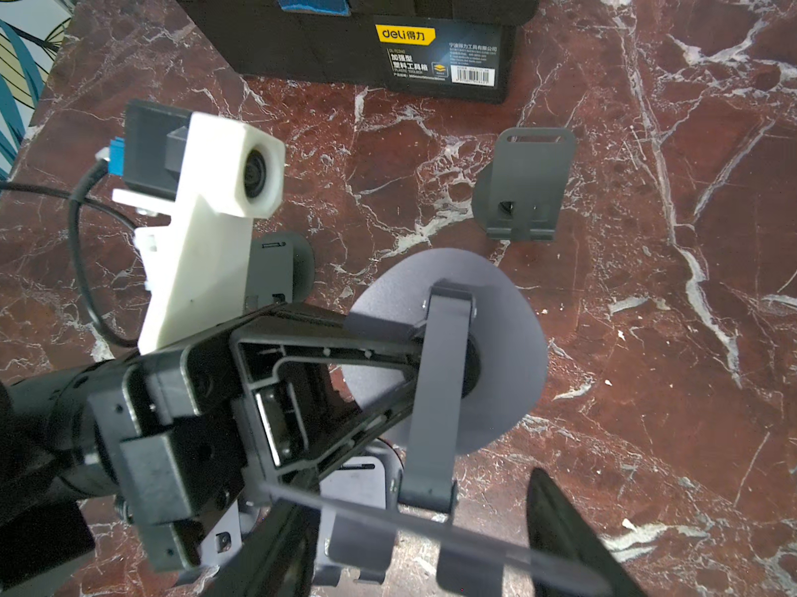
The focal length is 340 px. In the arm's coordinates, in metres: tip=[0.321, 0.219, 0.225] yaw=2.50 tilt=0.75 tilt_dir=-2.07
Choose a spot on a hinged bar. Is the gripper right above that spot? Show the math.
Hinged bar: pixel (438, 393)
Spot straight below the gripper: (426, 478)
Gap right in the picture ~ 0.003 m
Gap up in the picture ~ 0.024 m
Picture right, in the arm's axes = (cos(yaw), sin(yaw)) = (cos(2.50), sin(2.50)) = (-0.801, 0.598)
Picture up, in the arm's axes = (-sin(yaw), cos(yaw)) = (-0.598, -0.801)
Move = gap right * picture right + gap up * picture up = 0.003 * (-0.801, 0.598) + 0.024 * (-0.598, -0.801) = (-0.017, -0.017) m
New position = tip + move = (0.321, 0.219) + (-0.017, -0.017) = (0.304, 0.202) m
Distance to move = sqrt((-0.017)**2 + (-0.017)**2) = 0.024 m
Lined up (within 0.02 m)? 0.024 >= 0.02, so no
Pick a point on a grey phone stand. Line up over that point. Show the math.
Grey phone stand: pixel (510, 336)
Spot straight below the gripper: (426, 478)
Gap right in the picture ~ 0.031 m
Gap up in the picture ~ 0.046 m
Picture right, in the arm's axes = (cos(yaw), sin(yaw)) = (cos(2.50), sin(2.50)) = (-0.801, 0.598)
Picture up, in the arm's axes = (-sin(yaw), cos(yaw)) = (-0.598, -0.801)
Move = gap right * picture right + gap up * picture up = 0.031 * (-0.801, 0.598) + 0.046 * (-0.598, -0.801) = (-0.052, -0.018) m
New position = tip + move = (0.321, 0.219) + (-0.052, -0.018) = (0.269, 0.201) m
Distance to move = sqrt((-0.052)**2 + (-0.018)**2) = 0.055 m
Already lined up (within 0.02 m)? 0.055 >= 0.02, so no
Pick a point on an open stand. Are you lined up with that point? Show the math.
Open stand: pixel (523, 186)
Spot straight below the gripper: (426, 478)
Gap right in the picture ~ 0.062 m
Gap up in the picture ~ 0.175 m
Picture right, in the arm's axes = (cos(yaw), sin(yaw)) = (cos(2.50), sin(2.50)) = (-0.801, 0.598)
Picture up, in the arm's axes = (-sin(yaw), cos(yaw)) = (-0.598, -0.801)
Move = gap right * picture right + gap up * picture up = 0.062 * (-0.801, 0.598) + 0.175 * (-0.598, -0.801) = (-0.154, -0.103) m
New position = tip + move = (0.321, 0.219) + (-0.154, -0.103) = (0.167, 0.116) m
Distance to move = sqrt((-0.154)**2 + (-0.103)**2) = 0.185 m
Lined up (within 0.02 m)? 0.185 >= 0.02, so no
